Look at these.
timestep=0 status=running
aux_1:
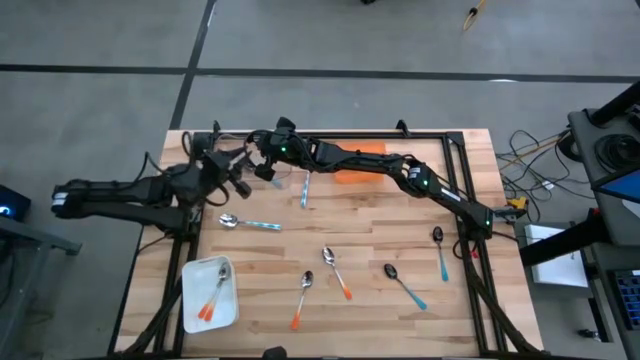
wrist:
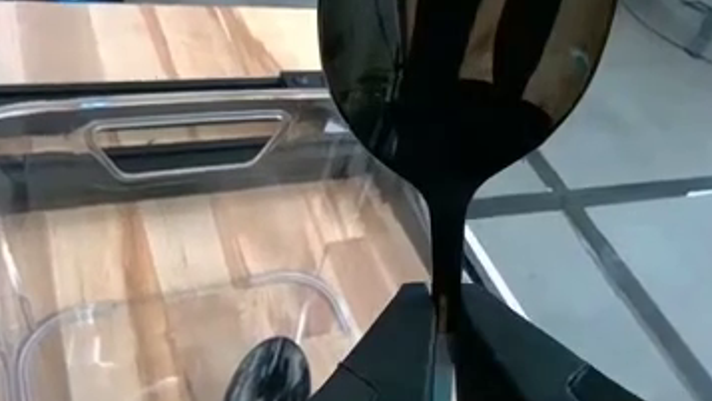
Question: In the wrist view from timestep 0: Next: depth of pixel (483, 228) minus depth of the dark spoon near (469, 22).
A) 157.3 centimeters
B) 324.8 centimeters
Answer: A

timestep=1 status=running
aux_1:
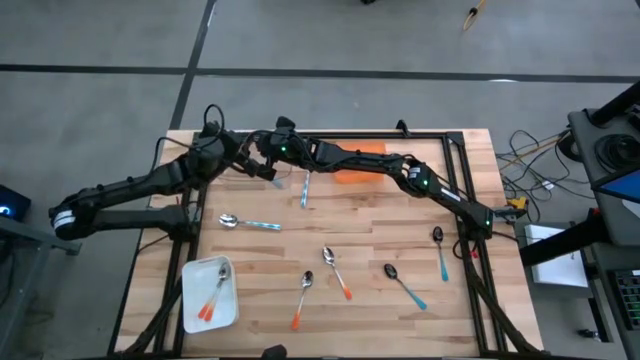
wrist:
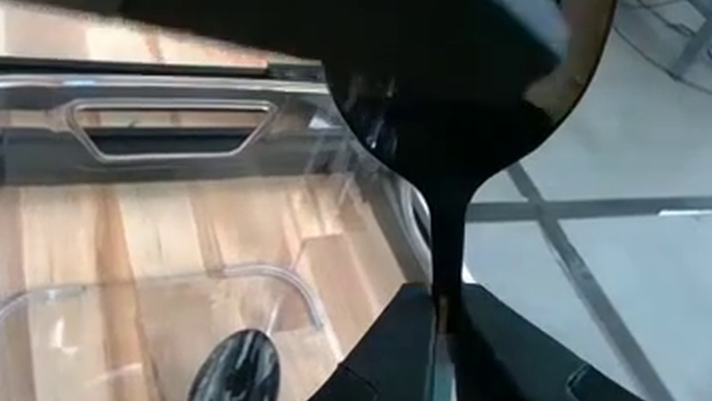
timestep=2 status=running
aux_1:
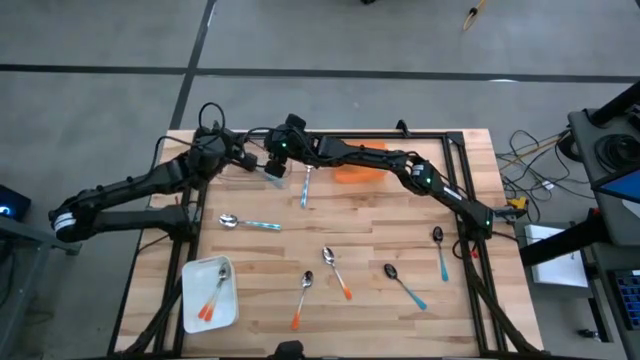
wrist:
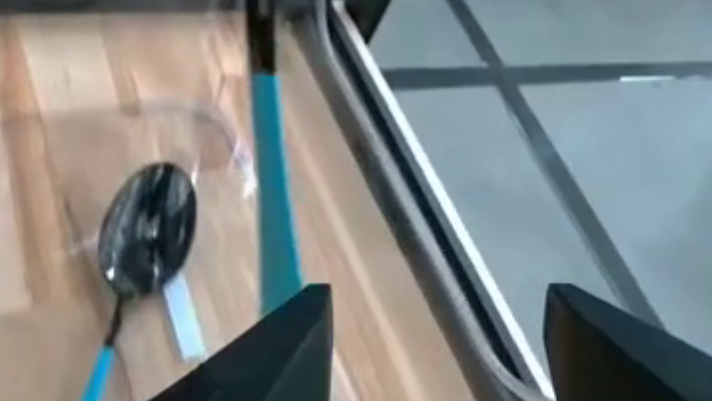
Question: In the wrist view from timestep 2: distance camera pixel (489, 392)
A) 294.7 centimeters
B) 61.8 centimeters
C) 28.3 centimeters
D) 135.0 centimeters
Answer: C

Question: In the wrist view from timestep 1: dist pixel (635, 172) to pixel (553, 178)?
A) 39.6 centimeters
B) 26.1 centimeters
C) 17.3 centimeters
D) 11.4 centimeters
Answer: A

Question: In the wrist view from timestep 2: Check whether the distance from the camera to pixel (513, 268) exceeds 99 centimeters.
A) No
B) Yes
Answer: B

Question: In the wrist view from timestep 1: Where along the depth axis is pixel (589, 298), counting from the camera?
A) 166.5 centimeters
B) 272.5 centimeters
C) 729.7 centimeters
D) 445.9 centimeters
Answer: A

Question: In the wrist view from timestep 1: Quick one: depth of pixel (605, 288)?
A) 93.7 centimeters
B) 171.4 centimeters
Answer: B

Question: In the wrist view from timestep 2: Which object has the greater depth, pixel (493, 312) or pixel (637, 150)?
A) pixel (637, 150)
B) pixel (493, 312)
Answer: A

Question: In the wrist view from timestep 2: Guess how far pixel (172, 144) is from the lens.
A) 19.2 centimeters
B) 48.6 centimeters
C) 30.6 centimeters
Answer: C

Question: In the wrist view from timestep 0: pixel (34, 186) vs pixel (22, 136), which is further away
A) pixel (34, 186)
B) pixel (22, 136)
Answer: A

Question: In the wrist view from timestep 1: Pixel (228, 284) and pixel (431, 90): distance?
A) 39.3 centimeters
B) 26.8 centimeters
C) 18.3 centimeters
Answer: B

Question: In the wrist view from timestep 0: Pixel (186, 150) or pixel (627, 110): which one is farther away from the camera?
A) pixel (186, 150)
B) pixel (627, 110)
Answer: B

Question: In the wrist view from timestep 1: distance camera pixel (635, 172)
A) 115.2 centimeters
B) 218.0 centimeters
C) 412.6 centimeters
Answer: B

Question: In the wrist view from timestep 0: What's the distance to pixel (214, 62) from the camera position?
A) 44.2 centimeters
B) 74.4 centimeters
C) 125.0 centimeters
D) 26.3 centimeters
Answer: A

